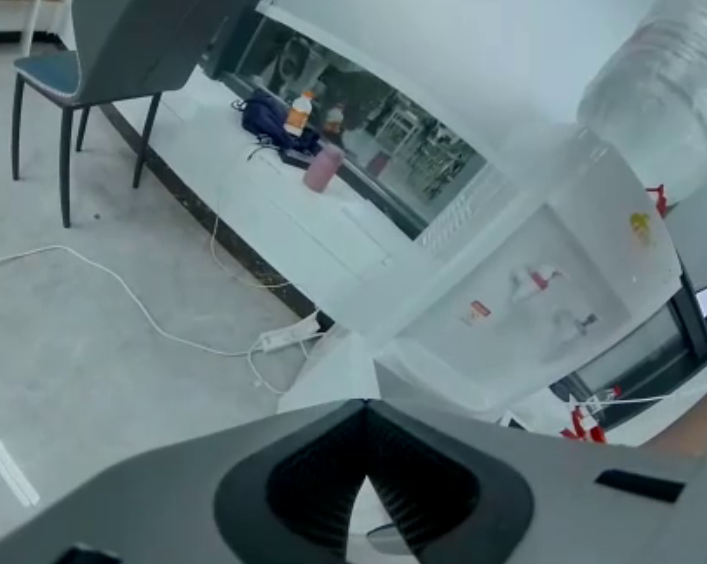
Checking: how far is pixel (277, 138) from my camera right now (inches)?
Answer:
32.0 inches
How far apart, point to point, are pixel (232, 249) and pixel (380, 174) (inches)?
Answer:
26.7 inches
Camera-to-pixel (232, 249) range (inches)?
Answer:
36.7 inches
